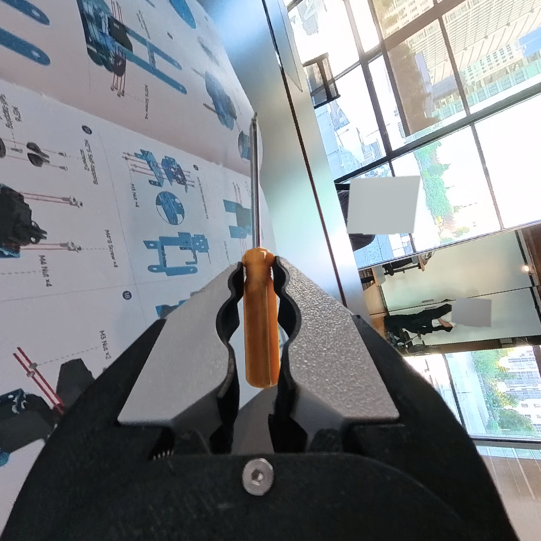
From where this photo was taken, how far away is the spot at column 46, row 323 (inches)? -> Roughly 4.5 inches
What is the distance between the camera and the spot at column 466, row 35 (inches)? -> Roughly 116.8 inches
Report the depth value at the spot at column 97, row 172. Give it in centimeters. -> Roughly 15.5 centimeters
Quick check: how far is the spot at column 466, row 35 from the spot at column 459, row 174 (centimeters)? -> Roughly 134.0 centimeters
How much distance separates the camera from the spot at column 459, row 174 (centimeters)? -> Roughly 302.7 centimeters
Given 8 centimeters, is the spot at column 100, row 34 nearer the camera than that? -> No
